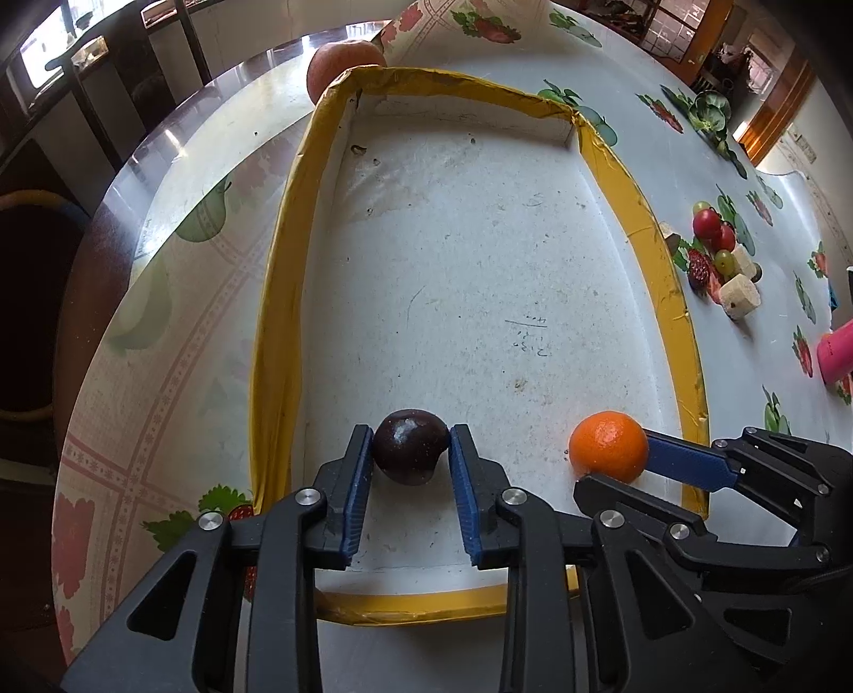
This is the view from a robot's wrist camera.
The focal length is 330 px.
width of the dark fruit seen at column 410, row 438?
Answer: 24 mm
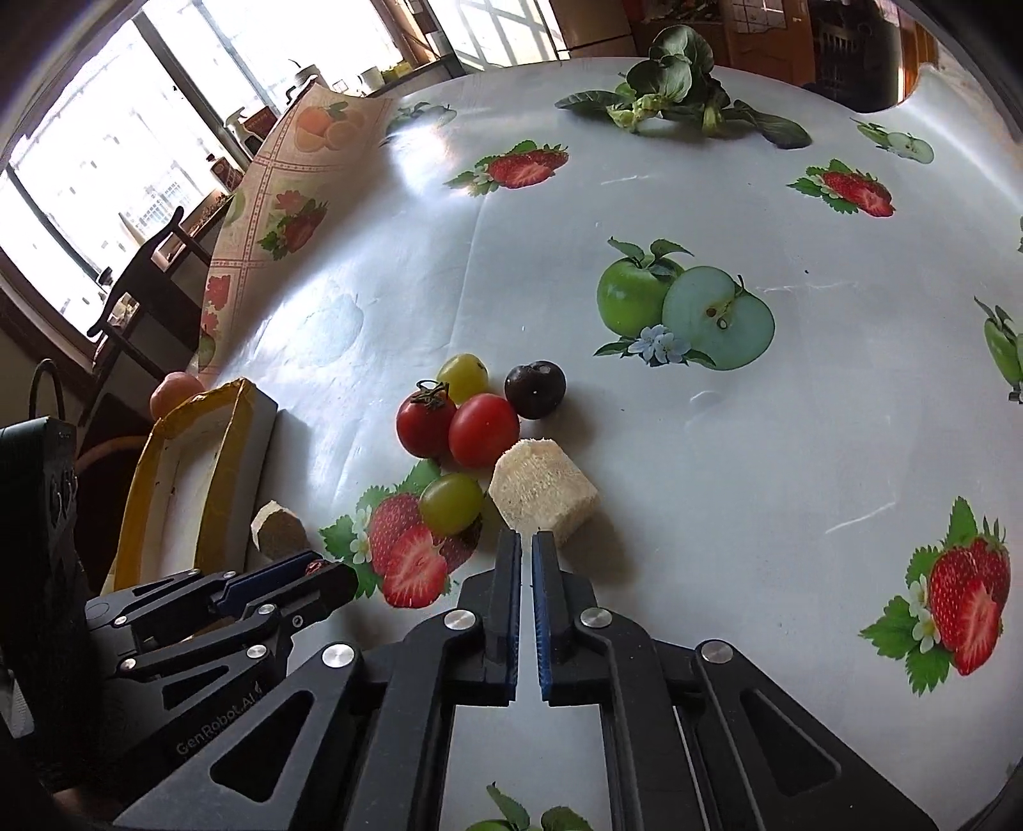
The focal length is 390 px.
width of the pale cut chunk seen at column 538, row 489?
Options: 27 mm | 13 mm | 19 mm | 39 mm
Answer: 39 mm
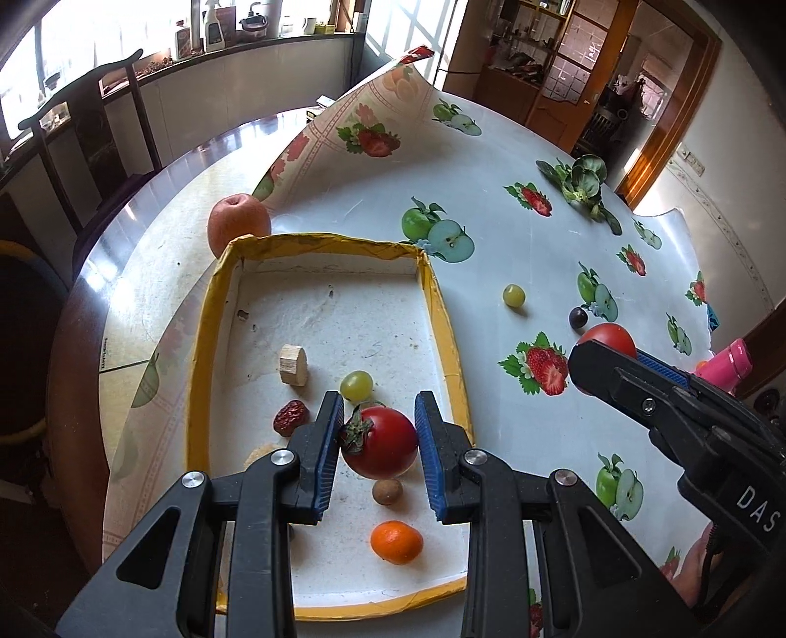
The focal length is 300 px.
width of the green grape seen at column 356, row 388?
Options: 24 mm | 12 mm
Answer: 24 mm
